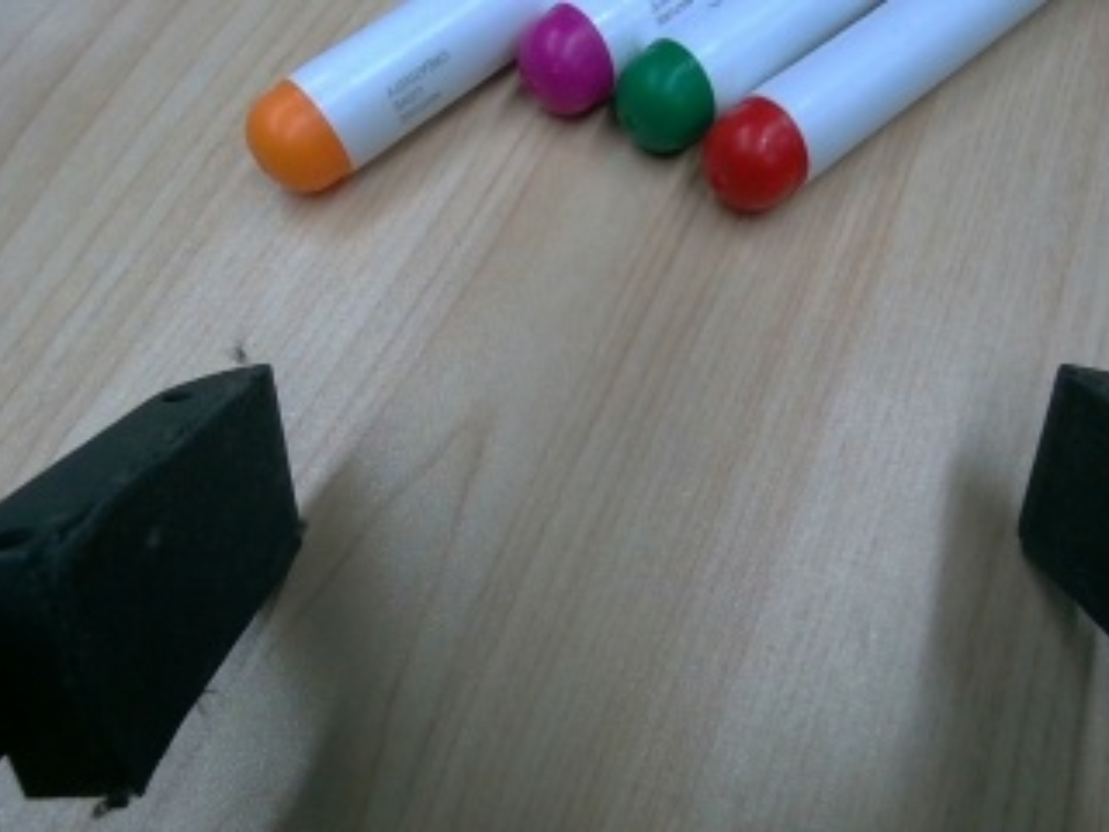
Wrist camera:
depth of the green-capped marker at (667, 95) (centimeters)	10.6
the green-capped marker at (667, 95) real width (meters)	0.013
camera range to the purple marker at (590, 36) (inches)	4.3
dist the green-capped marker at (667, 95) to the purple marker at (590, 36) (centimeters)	1.5
